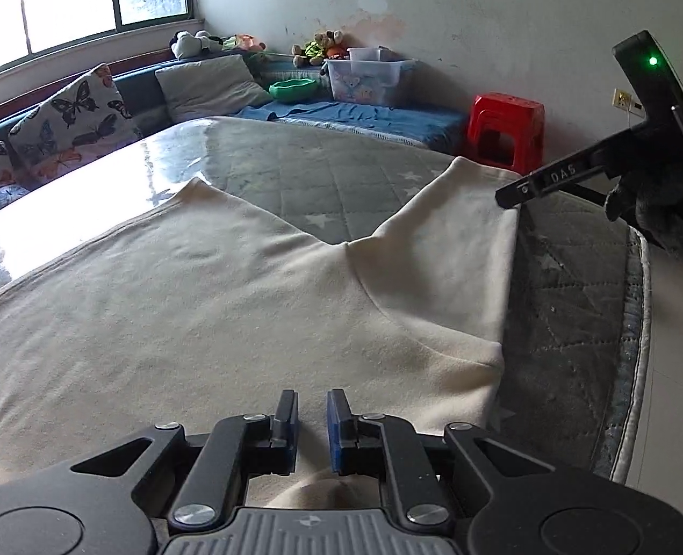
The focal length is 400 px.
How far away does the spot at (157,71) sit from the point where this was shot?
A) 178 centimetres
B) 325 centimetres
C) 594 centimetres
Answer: A
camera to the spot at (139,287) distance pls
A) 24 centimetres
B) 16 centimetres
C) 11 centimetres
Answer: A
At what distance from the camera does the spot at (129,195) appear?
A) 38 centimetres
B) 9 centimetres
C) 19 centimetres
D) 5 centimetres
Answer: A
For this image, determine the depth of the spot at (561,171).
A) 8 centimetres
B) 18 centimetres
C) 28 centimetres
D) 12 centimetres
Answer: C
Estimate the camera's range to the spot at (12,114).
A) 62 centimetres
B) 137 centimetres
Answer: B
